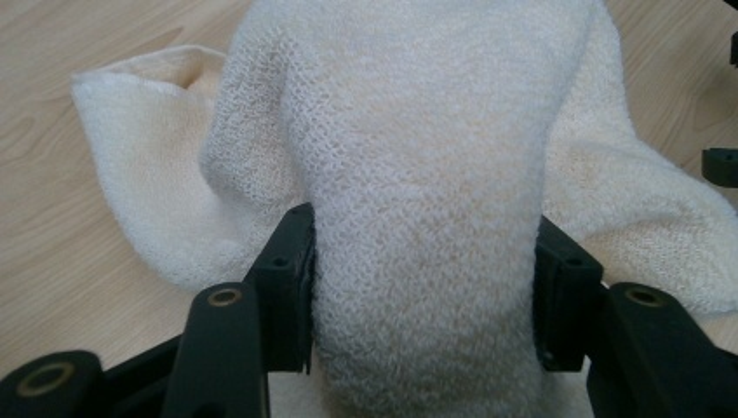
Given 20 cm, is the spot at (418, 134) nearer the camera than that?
Yes
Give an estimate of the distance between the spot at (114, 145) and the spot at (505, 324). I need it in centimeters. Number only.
16.8
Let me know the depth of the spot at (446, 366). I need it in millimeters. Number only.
76
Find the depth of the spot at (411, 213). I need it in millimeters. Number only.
78
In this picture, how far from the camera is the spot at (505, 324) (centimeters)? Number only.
7.7
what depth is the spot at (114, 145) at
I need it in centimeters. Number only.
16.0
